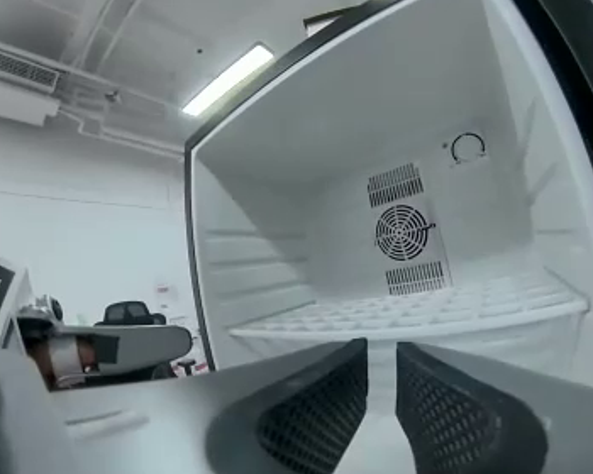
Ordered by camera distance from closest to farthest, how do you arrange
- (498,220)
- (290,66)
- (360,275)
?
1. (290,66)
2. (498,220)
3. (360,275)

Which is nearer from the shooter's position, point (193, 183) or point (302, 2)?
point (193, 183)

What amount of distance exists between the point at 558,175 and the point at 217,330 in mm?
357

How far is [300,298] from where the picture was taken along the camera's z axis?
16.05 inches

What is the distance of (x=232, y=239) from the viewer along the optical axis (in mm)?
353

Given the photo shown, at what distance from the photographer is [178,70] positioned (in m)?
2.667

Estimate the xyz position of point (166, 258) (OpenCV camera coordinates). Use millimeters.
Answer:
(-1577, 261, 3174)

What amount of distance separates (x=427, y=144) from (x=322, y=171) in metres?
0.163

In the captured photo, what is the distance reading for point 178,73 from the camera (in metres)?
2.716

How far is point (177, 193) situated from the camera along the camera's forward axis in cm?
336.6

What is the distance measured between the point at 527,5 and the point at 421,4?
76 millimetres

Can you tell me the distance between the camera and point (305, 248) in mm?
435

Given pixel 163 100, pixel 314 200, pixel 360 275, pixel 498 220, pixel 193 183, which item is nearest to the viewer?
pixel 498 220

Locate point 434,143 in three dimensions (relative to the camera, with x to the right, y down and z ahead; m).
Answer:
(0.180, -0.128, 0.294)

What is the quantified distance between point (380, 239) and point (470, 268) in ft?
0.441

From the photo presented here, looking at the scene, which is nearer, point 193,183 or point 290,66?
point 290,66

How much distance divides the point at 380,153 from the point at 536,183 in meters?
0.221

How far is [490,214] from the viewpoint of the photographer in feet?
0.823

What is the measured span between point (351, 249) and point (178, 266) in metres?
3.271

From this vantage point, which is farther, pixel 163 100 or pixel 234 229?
pixel 163 100

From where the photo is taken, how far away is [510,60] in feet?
0.348

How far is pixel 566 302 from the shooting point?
0.323 feet

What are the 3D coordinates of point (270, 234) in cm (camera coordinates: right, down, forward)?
(-3.9, -0.4, 39.4)
